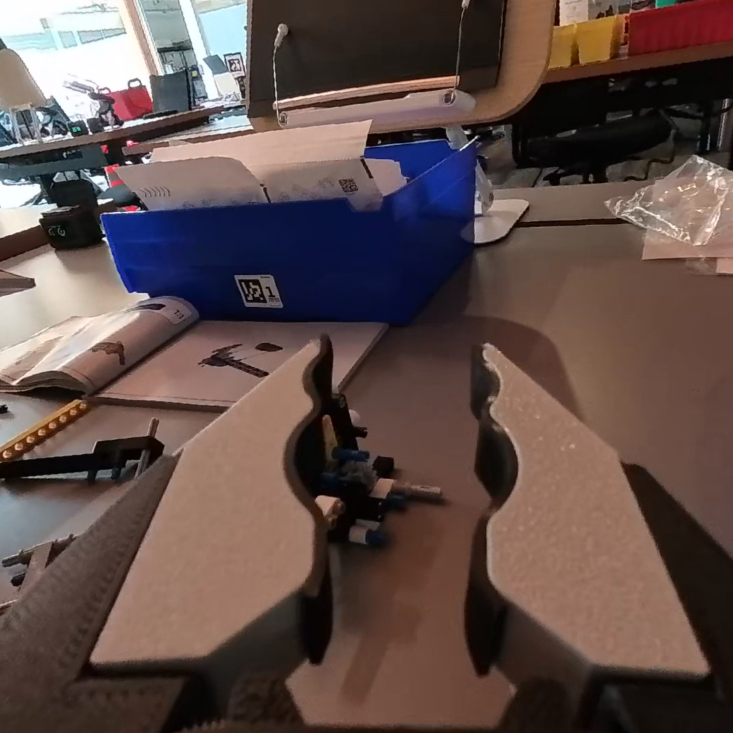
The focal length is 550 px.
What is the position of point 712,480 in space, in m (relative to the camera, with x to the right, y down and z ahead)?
(0.154, 0.051, 0.230)

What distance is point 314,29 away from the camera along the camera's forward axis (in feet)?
1.875

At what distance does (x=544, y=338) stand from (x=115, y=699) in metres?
0.350

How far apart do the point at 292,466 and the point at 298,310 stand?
38.3 centimetres

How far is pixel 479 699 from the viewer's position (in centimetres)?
17.0

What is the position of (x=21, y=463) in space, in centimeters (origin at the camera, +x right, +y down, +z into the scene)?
(-20.2, 5.9, 33.9)

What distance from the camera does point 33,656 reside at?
0.065 meters

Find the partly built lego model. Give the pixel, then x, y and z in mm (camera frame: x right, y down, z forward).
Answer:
(359, 483), at (-2, 52, 239)

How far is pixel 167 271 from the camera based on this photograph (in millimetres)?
507

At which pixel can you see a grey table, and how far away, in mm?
(636,377), 310 mm

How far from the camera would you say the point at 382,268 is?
0.406 meters

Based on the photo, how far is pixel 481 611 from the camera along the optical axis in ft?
0.241

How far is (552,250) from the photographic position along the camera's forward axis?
519 mm

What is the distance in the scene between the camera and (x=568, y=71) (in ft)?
5.163
